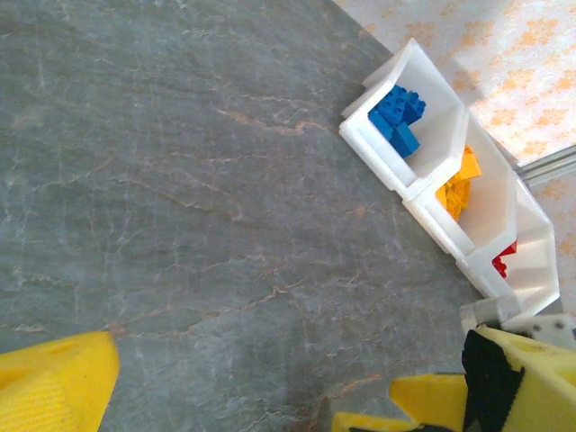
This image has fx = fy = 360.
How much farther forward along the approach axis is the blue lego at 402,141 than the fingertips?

Approximately 37.0cm

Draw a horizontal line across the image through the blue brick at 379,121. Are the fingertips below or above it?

Below

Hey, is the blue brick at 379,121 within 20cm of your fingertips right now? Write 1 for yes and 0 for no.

0

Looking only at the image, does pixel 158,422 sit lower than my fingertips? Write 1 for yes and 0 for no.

1

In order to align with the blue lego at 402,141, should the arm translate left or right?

Right

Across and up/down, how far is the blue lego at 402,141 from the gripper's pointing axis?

Right: 14.2cm, down: 3.5cm

